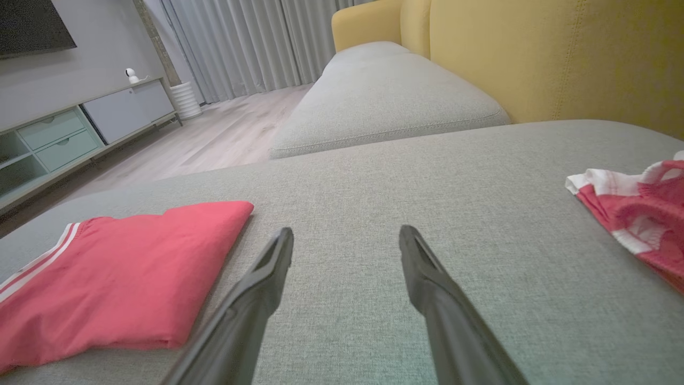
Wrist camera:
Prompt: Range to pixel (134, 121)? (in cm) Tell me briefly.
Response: It's about 219.4 cm away.

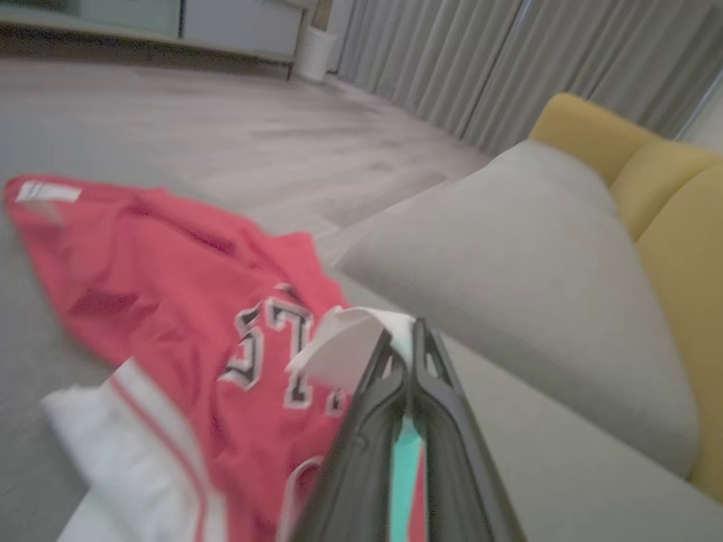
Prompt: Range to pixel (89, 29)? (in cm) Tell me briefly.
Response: It's about 174.4 cm away.

